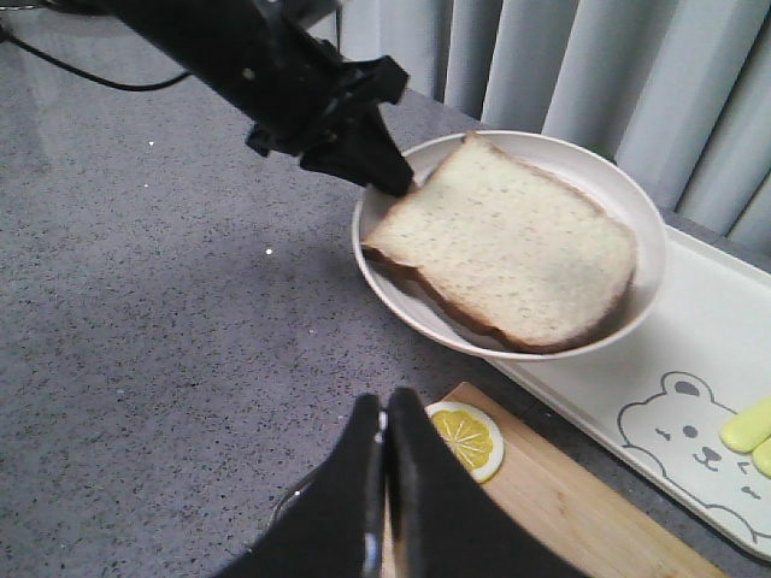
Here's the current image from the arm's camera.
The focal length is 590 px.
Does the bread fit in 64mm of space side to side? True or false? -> False
